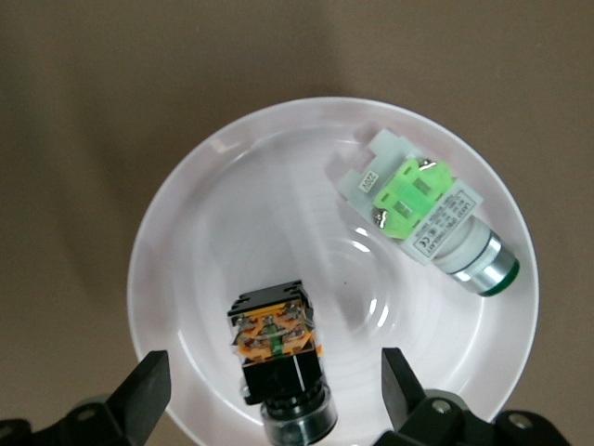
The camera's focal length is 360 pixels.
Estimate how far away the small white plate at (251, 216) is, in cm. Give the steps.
Actual size ≈ 18.0 cm
Opposite edges: (129, 271), (535, 271)
Size in the image = 535 − 129 = 406 px
Distance = focal length × actual size ÷ size in the image = 360 × 18.0 ÷ 406 = 16.0 cm
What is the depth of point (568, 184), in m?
0.17
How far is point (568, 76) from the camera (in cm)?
16.3
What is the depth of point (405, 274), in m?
0.17
